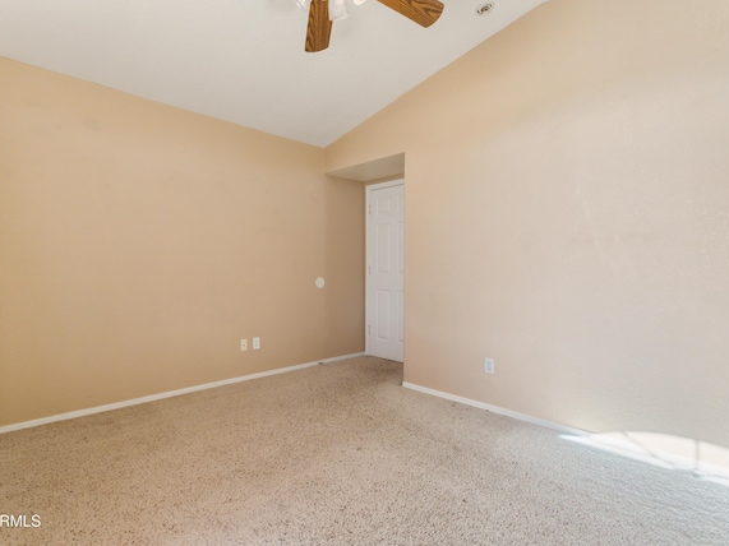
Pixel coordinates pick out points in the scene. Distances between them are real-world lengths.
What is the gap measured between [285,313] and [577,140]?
2.94m

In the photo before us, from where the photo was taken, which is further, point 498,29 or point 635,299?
point 498,29

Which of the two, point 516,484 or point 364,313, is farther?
point 364,313

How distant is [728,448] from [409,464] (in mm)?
1640

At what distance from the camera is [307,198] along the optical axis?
407 cm

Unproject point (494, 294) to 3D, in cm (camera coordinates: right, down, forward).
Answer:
(98, 16, 283)

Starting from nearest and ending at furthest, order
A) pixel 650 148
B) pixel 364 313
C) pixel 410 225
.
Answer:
pixel 650 148 → pixel 410 225 → pixel 364 313

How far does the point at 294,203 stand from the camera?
3.95 m

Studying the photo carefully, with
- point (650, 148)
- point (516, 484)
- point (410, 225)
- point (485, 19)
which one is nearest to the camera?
point (516, 484)

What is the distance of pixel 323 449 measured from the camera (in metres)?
2.18

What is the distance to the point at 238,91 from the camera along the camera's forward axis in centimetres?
301

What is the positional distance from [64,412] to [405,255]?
2.86 metres

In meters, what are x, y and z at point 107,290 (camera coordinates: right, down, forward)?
(-1.94, 0.13, 2.76)

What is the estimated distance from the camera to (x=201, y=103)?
3.10m

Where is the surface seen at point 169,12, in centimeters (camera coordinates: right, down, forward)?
(-117, -156, 220)

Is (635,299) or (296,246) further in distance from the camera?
(296,246)

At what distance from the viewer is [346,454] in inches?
83.7

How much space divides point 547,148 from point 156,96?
2.98 meters

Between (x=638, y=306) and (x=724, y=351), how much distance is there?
414 mm

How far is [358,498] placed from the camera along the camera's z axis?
5.63ft

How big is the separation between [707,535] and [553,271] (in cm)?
148

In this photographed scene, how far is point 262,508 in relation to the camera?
5.37 ft

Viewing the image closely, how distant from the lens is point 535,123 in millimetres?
2620
